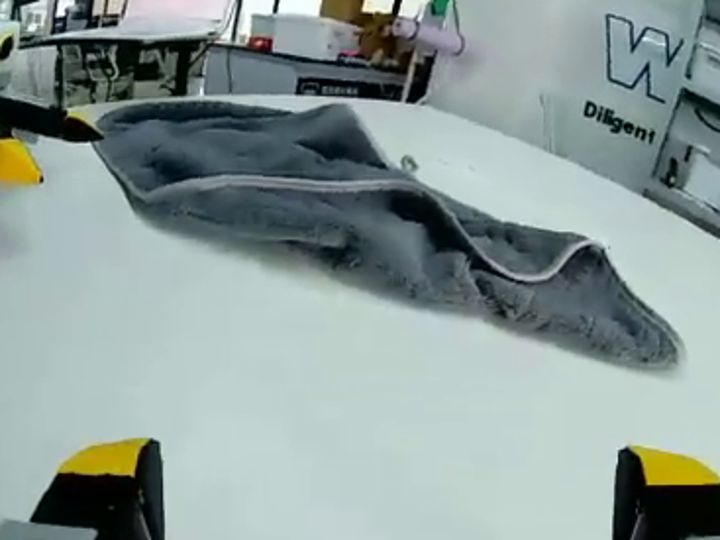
Between the surface at [493, 279] and the surface at [654, 97], which is nearer the lens? the surface at [493, 279]
Length of the straight line joining the surface at [134, 154] and the surface at [564, 434]? Roughly is fine. around 44cm
Tell me by how much the surface at [134, 154] is farther from the camera than the surface at [152, 273]. Roughly is fine. around 13cm
Give me the direct distance from the surface at [564, 484] to the surface at [654, 97]. Roughly is fine. around 305cm
Who is nearer to the camera, the surface at [564, 434] or the surface at [564, 484]? the surface at [564, 484]
